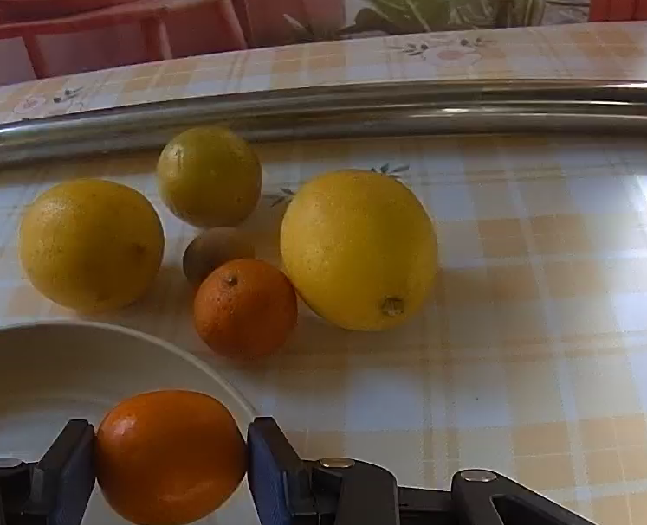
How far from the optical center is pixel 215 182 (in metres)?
0.27

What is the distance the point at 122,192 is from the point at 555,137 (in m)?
0.22

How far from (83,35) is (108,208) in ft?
2.01

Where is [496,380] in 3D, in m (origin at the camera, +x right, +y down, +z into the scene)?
(0.062, 0.040, 0.222)

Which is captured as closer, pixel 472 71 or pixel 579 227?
pixel 579 227

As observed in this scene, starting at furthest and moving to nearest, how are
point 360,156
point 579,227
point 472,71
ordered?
point 472,71, point 360,156, point 579,227

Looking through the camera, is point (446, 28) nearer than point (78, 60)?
Yes

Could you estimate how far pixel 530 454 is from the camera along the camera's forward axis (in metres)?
0.20

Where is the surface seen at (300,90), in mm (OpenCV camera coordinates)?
(-10, -88, 328)

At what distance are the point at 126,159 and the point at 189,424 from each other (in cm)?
25.6

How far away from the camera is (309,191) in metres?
0.23

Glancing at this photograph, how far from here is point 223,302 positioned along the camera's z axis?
22.4cm

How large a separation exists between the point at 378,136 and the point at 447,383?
6.07 inches

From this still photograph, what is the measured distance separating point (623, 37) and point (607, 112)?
154 millimetres

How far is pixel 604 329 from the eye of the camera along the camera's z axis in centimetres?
23.1

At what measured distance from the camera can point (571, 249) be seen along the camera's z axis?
26.2cm

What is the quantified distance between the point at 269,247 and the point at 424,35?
240 mm

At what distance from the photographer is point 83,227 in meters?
0.23

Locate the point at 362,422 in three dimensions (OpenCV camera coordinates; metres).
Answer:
(0.014, 0.053, 0.215)

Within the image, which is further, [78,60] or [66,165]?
[78,60]

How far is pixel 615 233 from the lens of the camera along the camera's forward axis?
0.27m

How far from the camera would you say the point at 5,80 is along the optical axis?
80.3 cm

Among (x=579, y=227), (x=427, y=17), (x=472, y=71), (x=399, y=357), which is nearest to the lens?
(x=399, y=357)
